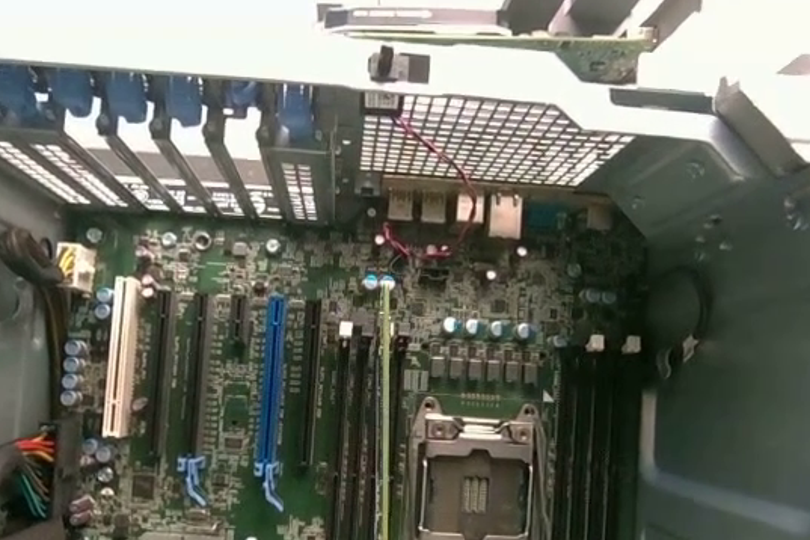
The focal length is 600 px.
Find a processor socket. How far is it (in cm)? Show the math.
Position in the image: (474, 492)
Edges: (408, 486), (541, 499)
Span in pixels = √((541 - 408)² + (499 - 486)²) = 134 px
Actual span ≈ 7.5 cm
Depth = focal length · actual span / span in pixels = 600 · 7.5 / 134 = 33.6 cm
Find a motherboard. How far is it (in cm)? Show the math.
Position in the image: (223, 382)
Edges: (82, 454), (635, 433)
Span in pixels = √((635 - 82)² + (454 - 433)²) = 553 px
Actual span ≈ 30.9 cm
Depth = focal length · actual span / span in pixels = 600 · 30.9 / 553 = 33.5 cm
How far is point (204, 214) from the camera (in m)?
0.330
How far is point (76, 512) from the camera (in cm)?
31.6
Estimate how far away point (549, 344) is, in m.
0.337
